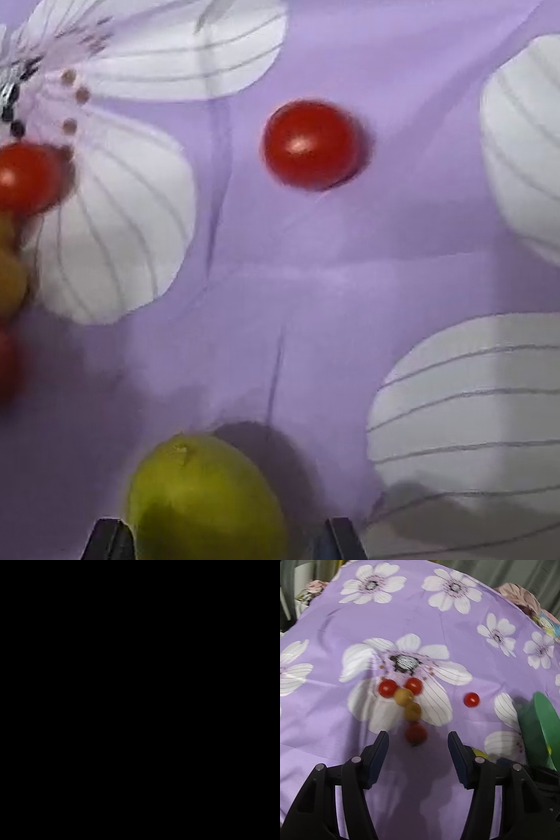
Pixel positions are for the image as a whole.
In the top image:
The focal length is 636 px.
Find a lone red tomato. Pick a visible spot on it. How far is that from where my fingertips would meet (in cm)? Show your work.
Where the fingertips would meet: at (237, 548), depth ≈ 12.9 cm
Lone red tomato: at (313, 145), depth ≈ 16.9 cm
Forward = object depth − fingertip depth = 16.9 − 12.9 = 4.0 cm
Right of the fingertips ≈ 2.2 cm
Down from the fingertips ≈ -10.1 cm
Distance = √(forward² + right² + down²) = √(4.0² + 2.2² + (-10.1)²) = 11.1 cm
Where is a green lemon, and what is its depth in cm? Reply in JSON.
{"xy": [209, 543], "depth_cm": 12.3}
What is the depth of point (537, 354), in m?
0.130
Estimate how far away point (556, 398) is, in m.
0.124
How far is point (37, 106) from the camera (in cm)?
21.1
